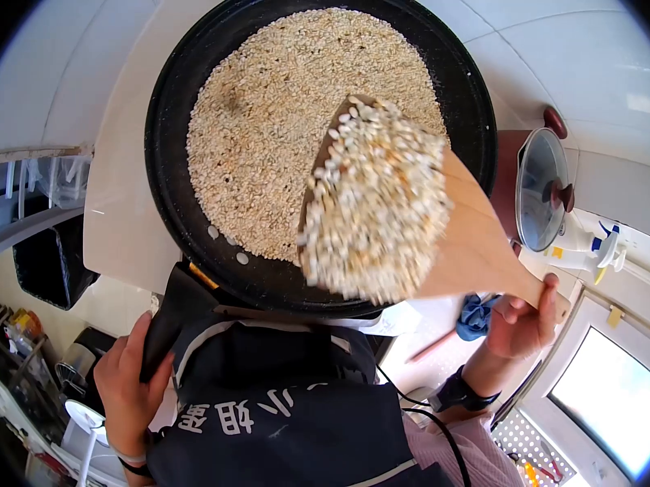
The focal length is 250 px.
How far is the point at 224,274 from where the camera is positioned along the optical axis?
7.77 inches

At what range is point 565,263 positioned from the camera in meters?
0.384

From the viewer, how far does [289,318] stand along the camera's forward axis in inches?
12.85

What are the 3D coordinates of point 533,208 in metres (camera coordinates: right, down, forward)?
(0.418, -0.074, 0.369)

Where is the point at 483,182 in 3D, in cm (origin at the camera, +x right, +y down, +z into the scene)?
(17.2, -6.8, 22.8)

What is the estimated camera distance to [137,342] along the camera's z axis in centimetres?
16.1

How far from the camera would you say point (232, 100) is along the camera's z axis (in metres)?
0.189

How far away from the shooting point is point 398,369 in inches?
20.54

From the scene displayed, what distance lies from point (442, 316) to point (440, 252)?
0.476 meters

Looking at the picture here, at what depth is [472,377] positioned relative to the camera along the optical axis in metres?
0.238

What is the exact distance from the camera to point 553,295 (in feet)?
0.478

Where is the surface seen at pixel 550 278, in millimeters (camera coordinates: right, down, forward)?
(205, 30, 156)

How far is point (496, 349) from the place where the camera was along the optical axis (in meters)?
0.202
